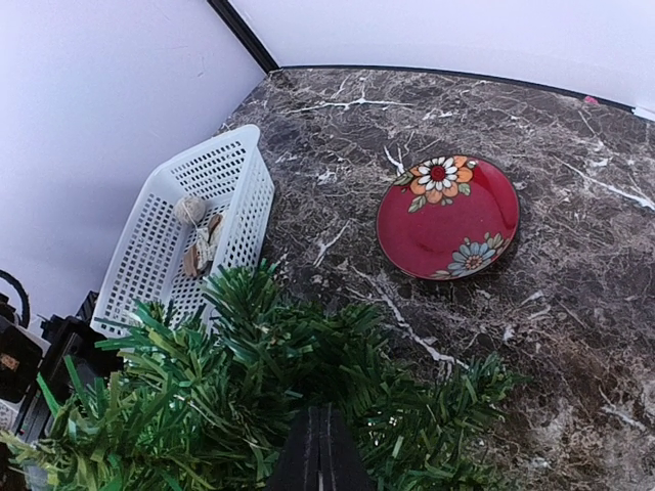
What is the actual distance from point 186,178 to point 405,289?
1.357 ft

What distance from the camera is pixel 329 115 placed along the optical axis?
56.9cm

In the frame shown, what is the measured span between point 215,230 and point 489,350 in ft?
1.34

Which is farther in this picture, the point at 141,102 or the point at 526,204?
the point at 141,102

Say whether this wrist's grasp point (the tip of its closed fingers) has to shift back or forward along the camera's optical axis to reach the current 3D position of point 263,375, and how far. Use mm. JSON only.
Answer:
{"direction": "forward", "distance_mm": 18}

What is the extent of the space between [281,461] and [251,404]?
0.04m

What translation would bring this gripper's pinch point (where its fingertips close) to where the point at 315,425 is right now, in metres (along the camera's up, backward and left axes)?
(0.006, 0.011, 0.001)

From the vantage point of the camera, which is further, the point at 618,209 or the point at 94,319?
the point at 94,319

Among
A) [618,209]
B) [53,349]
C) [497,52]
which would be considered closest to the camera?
[53,349]

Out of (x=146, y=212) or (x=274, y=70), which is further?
(x=274, y=70)

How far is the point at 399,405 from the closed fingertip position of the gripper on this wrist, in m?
0.05

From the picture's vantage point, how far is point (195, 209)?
1.860 feet

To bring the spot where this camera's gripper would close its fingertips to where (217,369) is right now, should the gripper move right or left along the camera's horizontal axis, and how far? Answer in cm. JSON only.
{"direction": "left", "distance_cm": 3.2}

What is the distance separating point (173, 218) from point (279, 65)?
0.50 m

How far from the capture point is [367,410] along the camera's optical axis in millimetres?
127

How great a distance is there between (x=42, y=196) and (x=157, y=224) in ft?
1.03

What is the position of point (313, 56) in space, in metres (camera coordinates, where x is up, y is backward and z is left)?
(0.423, -0.706, 0.010)

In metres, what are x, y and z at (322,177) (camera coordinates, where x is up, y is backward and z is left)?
(0.098, -0.496, -0.007)

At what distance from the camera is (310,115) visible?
597 millimetres

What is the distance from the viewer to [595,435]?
0.637 feet

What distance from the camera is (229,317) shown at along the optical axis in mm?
128

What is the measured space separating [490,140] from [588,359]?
27.5cm

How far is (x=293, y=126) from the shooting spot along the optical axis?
60.4 cm

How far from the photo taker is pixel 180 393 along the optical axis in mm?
99

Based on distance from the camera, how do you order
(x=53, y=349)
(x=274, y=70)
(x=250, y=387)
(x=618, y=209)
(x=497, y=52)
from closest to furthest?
(x=250, y=387), (x=53, y=349), (x=618, y=209), (x=497, y=52), (x=274, y=70)

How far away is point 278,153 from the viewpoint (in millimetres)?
581

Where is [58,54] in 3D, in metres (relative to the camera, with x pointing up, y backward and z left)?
(0.384, -0.497, 0.520)
